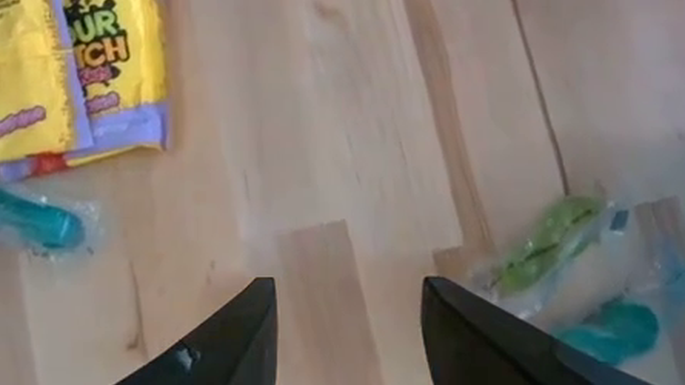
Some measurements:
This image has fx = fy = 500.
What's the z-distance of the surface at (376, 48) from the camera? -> about 21.1 centimetres
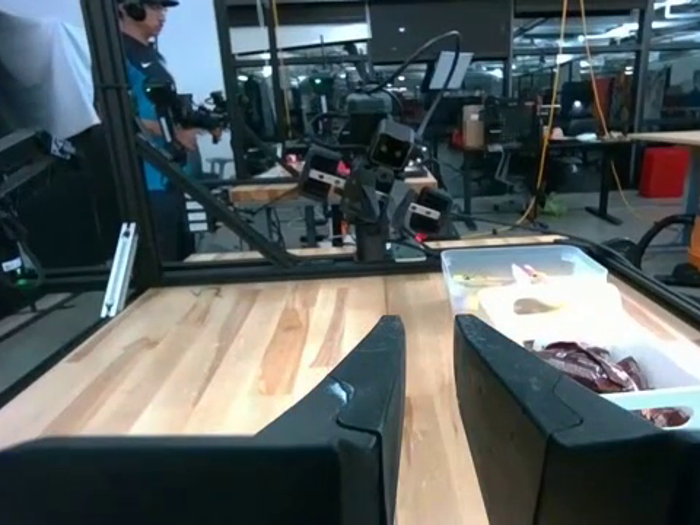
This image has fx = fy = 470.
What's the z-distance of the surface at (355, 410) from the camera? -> about 6.4 centimetres
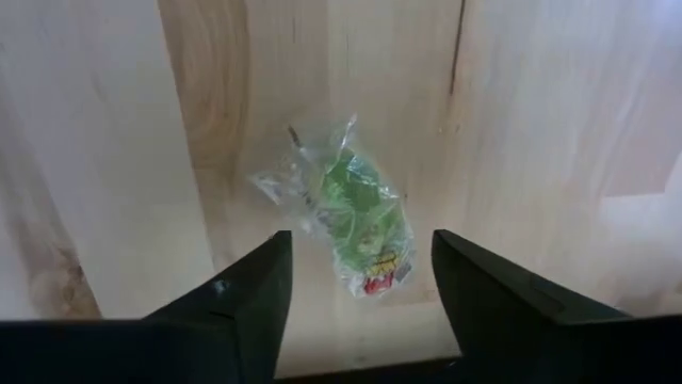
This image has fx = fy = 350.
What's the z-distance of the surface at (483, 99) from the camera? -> about 11.3 centimetres
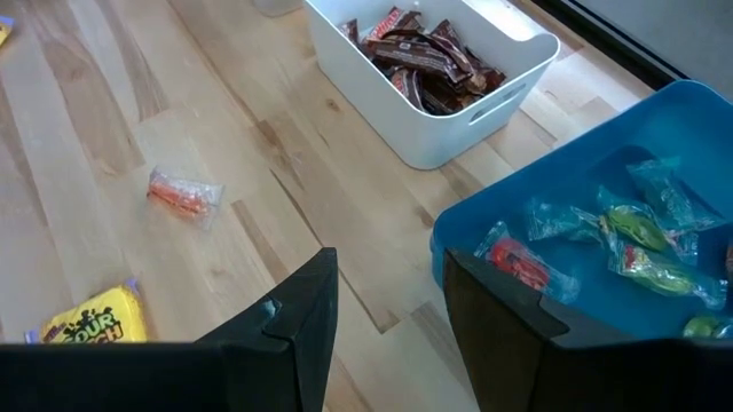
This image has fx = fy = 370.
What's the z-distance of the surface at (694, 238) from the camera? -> about 27.9 centimetres
